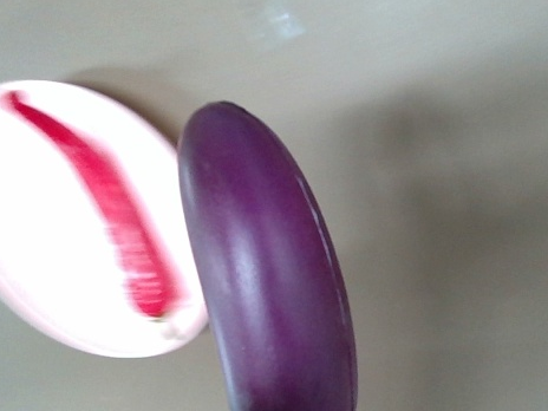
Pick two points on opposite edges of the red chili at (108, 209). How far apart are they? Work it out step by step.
Real size ≈ 14.7 cm
Endpoints: (49, 114), (171, 310)
Apparent size = √((171 - 49)² + (310 - 114)²) = 231 px
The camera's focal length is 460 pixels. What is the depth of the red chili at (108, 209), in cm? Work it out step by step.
Distance = focal length · real size / apparent size = 460 · 14.7 / 231 = 29.3 cm
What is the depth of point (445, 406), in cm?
32.5
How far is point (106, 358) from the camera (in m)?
0.389
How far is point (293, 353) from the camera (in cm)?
11.5
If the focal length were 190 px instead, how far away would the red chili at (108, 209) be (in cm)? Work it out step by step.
Distance = focal length · real size / apparent size = 190 · 14.7 / 231 = 12.1 cm
